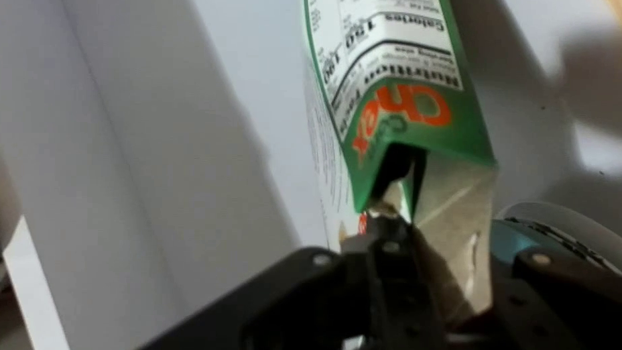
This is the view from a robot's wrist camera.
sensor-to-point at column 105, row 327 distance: 0.283 meters.
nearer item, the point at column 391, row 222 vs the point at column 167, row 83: The point at column 391, row 222.
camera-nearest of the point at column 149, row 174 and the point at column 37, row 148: The point at column 37, row 148.
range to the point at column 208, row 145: 0.484 meters.
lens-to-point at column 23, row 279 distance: 0.241 meters.
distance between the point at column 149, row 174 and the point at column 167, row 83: 0.095 meters.
